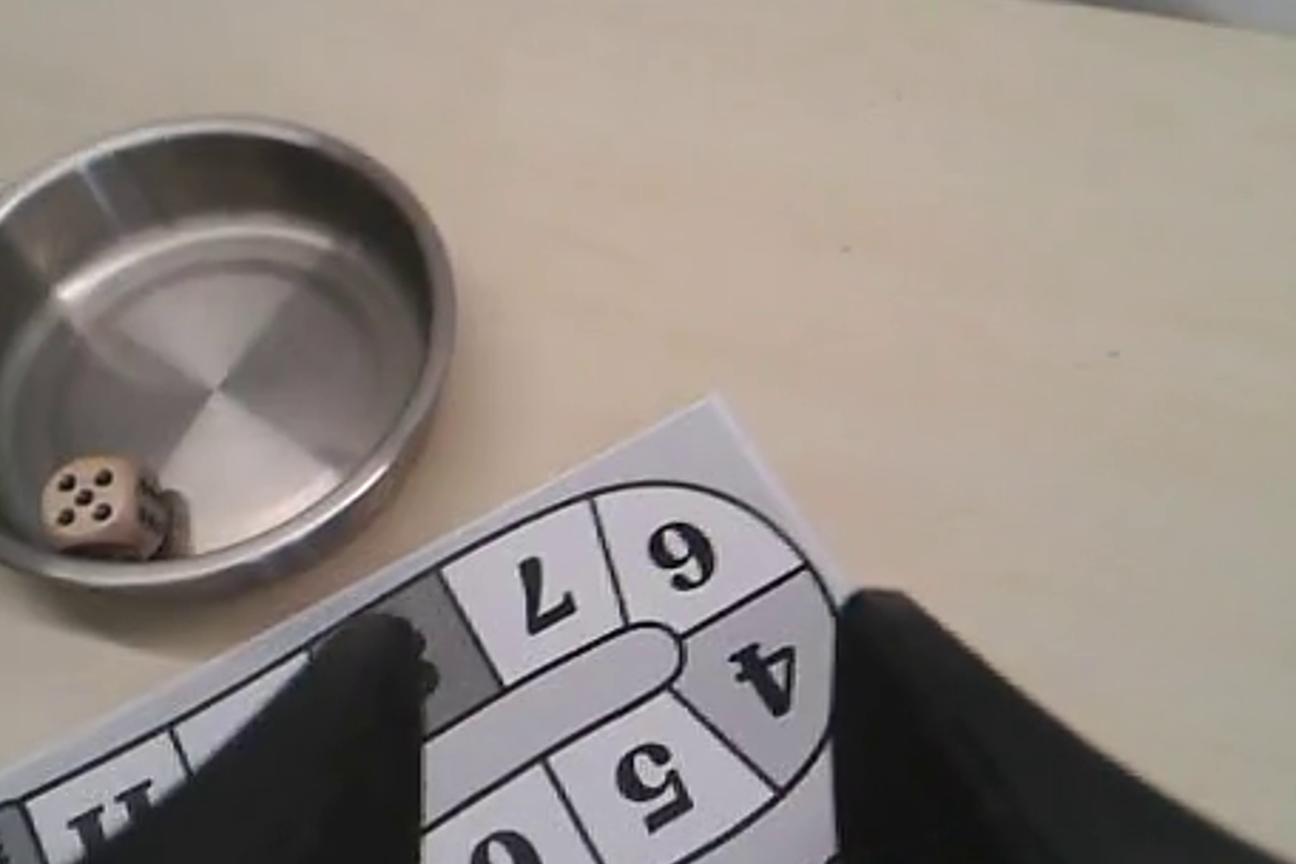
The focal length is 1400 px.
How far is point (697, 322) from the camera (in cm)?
48.7
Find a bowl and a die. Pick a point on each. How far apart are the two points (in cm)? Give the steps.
Bowl: pixel (211, 299), depth ≈ 50.5 cm
Die: pixel (103, 507), depth ≈ 43.4 cm
Difference in the image plane ≈ 7.0 cm
Depth difference = 50.5 - 43.4 = 7.1 cm
Total distance = √(difference in the image plane² + depth difference²) = √(7.0² + 7.1²) = 10.0 cm
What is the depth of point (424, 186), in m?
0.529
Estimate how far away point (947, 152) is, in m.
0.520
